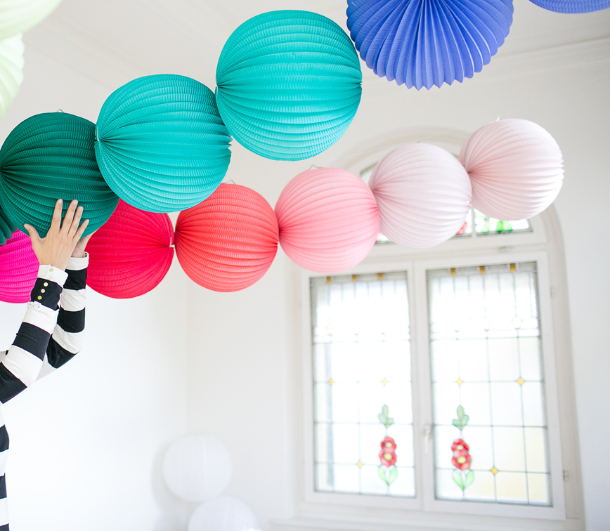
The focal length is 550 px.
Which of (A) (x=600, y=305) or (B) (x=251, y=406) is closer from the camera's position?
(A) (x=600, y=305)

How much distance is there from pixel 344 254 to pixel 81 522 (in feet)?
6.59

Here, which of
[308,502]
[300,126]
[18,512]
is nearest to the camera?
[300,126]

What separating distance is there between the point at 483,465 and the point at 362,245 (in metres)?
1.92

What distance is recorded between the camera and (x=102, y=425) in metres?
2.88

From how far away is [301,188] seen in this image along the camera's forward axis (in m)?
1.75

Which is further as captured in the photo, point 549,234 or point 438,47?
point 549,234

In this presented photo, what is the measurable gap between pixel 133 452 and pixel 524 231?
255 centimetres

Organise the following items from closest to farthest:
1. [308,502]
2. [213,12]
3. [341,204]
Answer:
1. [341,204]
2. [213,12]
3. [308,502]

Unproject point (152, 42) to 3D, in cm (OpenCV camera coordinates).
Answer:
(-81, -118, 293)

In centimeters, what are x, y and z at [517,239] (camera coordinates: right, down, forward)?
(122, -15, 317)

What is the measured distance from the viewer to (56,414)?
2615 millimetres

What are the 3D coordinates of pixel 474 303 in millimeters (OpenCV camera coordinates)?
(985, 223, 3225)

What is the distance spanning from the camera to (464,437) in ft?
10.3

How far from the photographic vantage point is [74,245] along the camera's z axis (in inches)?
55.9

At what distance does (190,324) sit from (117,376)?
0.73m

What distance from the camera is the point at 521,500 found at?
2.99m

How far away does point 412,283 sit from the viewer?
3.34m

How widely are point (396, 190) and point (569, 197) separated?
1.72m

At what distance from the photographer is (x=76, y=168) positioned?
1444 mm

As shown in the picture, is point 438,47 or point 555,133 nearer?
point 438,47

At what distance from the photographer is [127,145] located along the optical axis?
4.40 ft

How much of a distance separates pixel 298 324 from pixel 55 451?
1554mm
